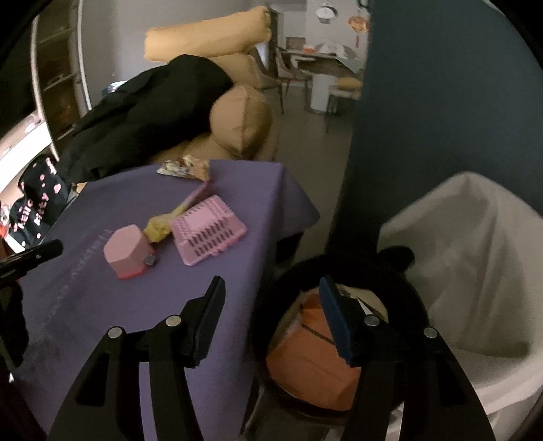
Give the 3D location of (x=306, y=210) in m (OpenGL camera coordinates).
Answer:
(0.074, 0.038, -0.443)

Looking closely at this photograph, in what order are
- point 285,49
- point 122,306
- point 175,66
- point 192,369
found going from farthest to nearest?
point 285,49 → point 175,66 → point 122,306 → point 192,369

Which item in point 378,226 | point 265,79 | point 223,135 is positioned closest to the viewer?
point 378,226

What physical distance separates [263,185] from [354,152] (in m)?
0.149

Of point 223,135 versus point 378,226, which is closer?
point 378,226

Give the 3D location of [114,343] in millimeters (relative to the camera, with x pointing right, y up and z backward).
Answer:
(-60, -44, -54)

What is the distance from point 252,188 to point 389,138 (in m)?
0.214

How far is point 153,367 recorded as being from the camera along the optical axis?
0.048 metres

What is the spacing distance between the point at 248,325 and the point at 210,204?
0.143 m

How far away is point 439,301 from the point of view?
0.182m

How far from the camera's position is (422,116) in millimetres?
182

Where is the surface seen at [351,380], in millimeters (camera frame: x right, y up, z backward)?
(93, -179, -186)

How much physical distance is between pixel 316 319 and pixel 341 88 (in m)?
2.002

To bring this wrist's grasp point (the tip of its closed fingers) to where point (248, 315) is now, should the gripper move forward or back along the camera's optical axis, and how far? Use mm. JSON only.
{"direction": "forward", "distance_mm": 68}

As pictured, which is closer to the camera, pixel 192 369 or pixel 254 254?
pixel 192 369

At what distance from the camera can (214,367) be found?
14.8 centimetres

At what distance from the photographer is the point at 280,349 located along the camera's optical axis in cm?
22.5

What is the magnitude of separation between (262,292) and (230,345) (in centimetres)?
7.6

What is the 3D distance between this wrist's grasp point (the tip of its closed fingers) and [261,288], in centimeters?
10.5

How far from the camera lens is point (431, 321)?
179mm

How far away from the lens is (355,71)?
1.594 meters

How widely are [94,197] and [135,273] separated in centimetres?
31.9

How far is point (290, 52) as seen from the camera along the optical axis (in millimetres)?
2030

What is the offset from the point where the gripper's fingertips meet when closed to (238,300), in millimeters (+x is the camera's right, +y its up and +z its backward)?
(-35, -34, -66)

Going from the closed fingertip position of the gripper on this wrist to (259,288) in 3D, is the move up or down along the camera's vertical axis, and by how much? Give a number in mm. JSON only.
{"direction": "down", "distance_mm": 29}

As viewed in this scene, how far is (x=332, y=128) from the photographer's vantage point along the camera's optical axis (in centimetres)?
202.6

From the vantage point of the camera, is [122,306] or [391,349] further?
[122,306]
